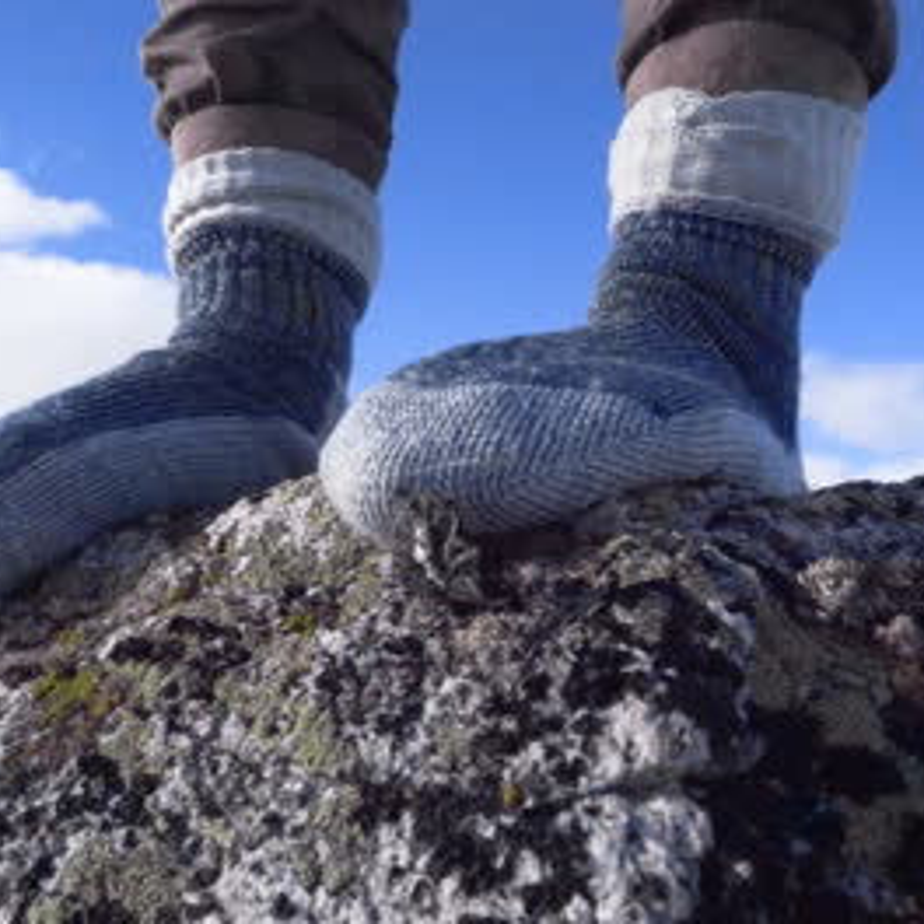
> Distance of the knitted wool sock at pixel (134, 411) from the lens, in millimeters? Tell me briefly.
Somewhere near 827 millimeters.
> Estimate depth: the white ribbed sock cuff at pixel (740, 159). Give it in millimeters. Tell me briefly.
Around 773 millimeters.
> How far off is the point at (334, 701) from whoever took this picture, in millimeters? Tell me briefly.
Close to 588 millimeters.
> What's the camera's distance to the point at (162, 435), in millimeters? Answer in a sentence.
It's roughly 820 millimeters from the lens.
